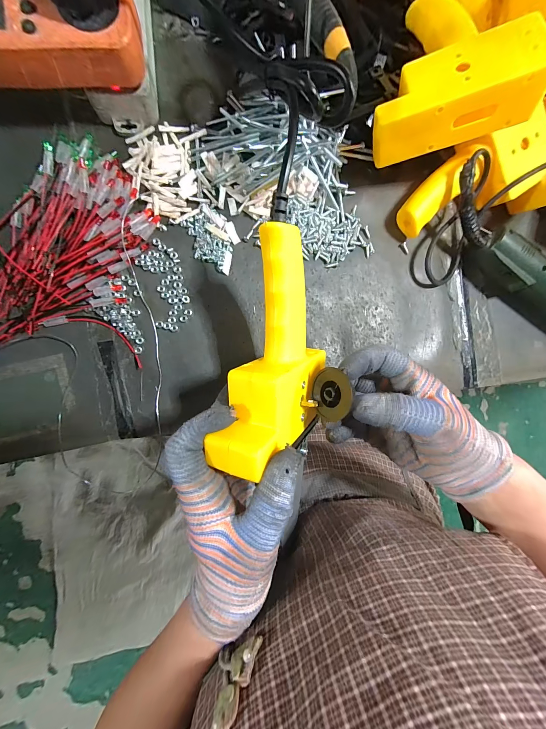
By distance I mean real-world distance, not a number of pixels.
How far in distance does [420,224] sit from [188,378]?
28.7 centimetres

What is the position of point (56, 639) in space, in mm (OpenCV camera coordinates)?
(-758, 962, 938)

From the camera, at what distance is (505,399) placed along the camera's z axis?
1207 millimetres

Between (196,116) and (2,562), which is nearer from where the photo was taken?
(196,116)

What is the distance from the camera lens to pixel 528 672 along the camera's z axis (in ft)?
0.419

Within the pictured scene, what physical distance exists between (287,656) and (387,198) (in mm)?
401

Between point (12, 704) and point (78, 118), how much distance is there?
1693 millimetres

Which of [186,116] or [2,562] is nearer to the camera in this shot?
[186,116]

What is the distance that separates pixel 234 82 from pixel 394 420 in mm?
331

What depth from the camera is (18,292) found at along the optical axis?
9.60 inches

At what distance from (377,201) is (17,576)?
1484 millimetres

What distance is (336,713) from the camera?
122mm

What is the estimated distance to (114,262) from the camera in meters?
0.257

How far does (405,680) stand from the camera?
0.403 feet

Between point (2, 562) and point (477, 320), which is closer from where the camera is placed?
point (477, 320)

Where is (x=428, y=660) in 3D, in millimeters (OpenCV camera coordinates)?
(76, 145, 131)

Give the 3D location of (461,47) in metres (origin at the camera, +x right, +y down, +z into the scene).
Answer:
(0.154, -0.259, 0.219)

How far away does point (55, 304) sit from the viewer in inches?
9.87

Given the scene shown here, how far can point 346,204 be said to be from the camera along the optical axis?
28.9 cm

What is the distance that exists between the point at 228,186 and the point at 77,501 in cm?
115.7

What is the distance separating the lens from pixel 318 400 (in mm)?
207

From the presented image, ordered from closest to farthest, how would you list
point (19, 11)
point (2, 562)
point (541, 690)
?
point (541, 690)
point (19, 11)
point (2, 562)

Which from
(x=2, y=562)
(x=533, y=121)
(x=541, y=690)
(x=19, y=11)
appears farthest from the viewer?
(x=2, y=562)
